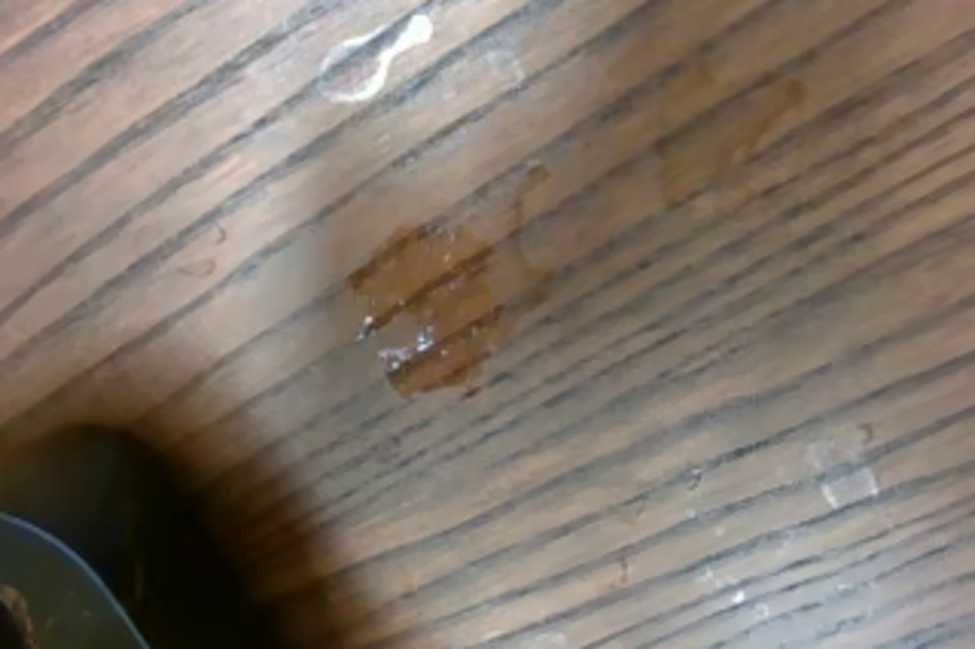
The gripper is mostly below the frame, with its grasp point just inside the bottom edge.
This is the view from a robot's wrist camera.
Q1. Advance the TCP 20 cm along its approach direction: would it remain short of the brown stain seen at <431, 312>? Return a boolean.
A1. false

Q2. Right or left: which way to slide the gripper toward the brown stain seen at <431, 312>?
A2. left

